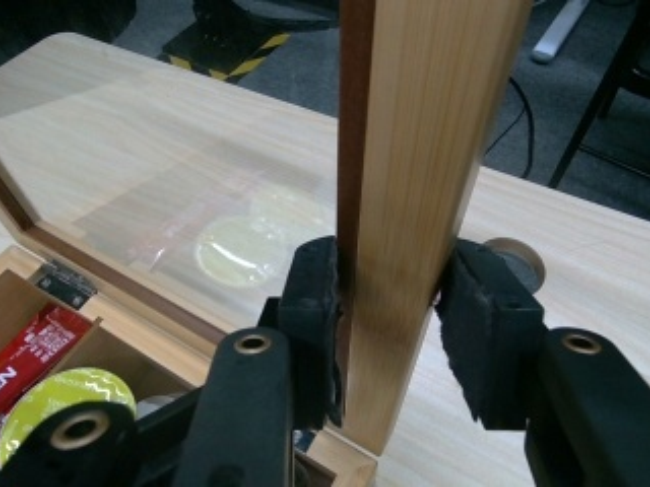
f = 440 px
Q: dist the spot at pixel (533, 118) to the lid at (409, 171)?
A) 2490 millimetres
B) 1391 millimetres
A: B
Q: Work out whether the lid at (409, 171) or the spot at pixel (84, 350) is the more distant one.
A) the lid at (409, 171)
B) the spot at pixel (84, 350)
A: B
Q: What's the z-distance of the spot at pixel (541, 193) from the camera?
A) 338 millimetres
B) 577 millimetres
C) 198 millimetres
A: A
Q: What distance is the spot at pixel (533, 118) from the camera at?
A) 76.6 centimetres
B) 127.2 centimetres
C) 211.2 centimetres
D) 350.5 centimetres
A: B
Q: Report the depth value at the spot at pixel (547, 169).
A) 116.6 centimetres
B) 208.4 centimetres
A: A
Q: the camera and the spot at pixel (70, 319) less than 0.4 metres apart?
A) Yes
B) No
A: A
